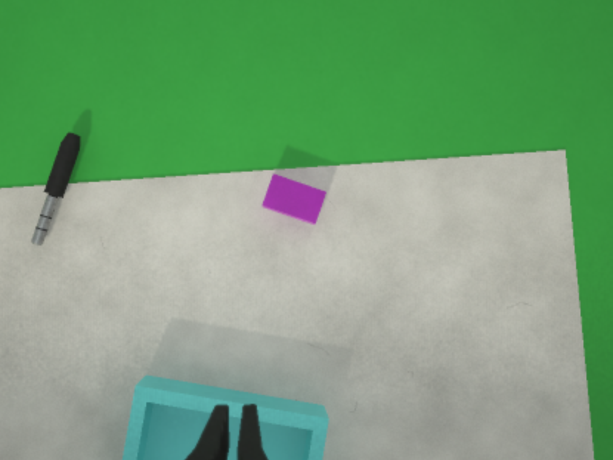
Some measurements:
**Please estimate how far the spot at pixel 430,39 lies from the plug at 56,184. [inches]**
about 9.2 inches

**how far is the block at 294,198 from the tray at 182,428 in real life
[inches]**
about 5.7 inches

**Along the viewing direction, how far away is the spot at pixel 98,5 (inches)?**
about 10.4 inches

**Is the block at 294,198 at less than 4 inches from the camera? Yes or no?**
no

